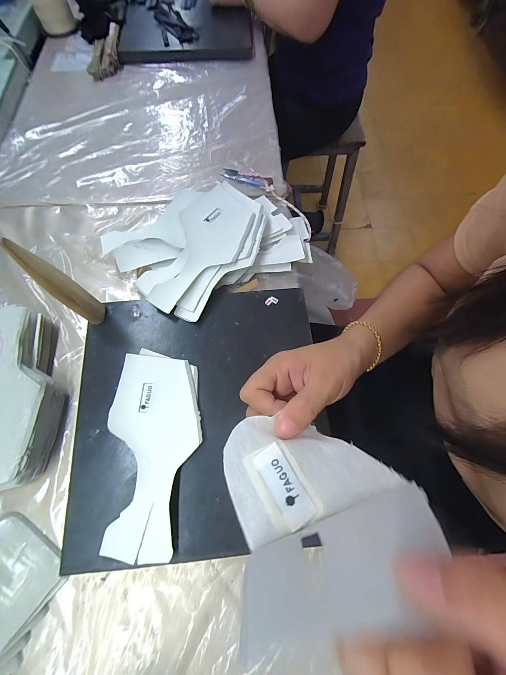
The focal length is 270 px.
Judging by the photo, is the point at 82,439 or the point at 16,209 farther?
the point at 16,209

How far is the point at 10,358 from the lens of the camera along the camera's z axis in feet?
1.033

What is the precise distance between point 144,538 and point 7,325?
30.0 centimetres

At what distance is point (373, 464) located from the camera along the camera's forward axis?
175 millimetres

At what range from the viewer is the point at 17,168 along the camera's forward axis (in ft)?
1.544

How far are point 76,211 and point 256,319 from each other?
0.365 meters

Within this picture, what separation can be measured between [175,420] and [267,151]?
50.0cm

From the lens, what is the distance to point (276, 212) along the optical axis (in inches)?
17.30

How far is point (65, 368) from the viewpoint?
35.7cm

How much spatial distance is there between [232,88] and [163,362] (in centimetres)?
60.9

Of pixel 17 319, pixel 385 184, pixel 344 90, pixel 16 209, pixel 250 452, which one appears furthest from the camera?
pixel 385 184

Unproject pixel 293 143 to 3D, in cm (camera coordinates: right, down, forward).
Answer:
(11.5, -55.2, 75.4)

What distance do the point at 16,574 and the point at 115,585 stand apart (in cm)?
9.8

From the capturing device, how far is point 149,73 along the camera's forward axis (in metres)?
0.577

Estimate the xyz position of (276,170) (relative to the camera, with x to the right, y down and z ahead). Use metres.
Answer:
(0.042, -0.301, 0.478)

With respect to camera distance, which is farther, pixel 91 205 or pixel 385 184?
pixel 385 184

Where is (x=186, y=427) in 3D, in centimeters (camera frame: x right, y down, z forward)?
(-7.7, 10.4, 30.8)

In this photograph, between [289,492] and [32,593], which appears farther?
[32,593]

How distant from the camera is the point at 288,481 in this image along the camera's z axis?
16.7cm

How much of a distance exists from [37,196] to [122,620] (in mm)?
599

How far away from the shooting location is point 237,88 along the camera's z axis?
56.3cm

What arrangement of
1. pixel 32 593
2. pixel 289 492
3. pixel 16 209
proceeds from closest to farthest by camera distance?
pixel 289 492 < pixel 32 593 < pixel 16 209

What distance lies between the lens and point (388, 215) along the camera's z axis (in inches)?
53.65
